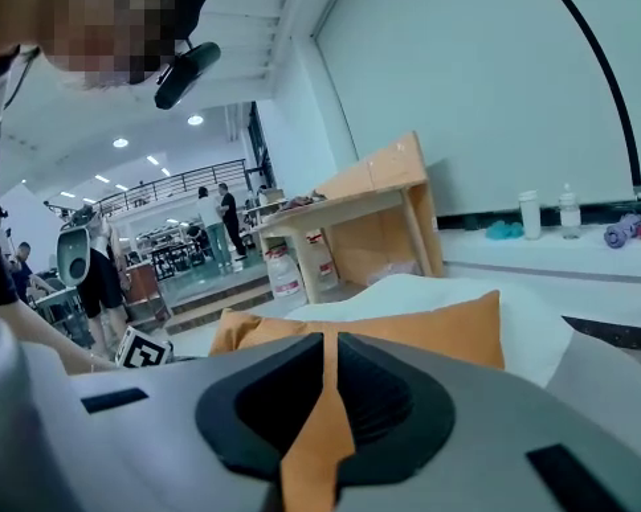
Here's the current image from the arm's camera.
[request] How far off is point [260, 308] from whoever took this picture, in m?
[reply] Roughly 1.891 m.
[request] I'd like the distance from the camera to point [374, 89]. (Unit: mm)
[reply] Roughly 1139 mm.
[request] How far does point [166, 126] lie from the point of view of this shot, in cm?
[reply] Roughly 475.8 cm.
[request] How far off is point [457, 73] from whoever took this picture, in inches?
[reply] Roughly 24.7 in.
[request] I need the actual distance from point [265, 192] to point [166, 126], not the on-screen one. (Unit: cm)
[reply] Roughly 565.9 cm.
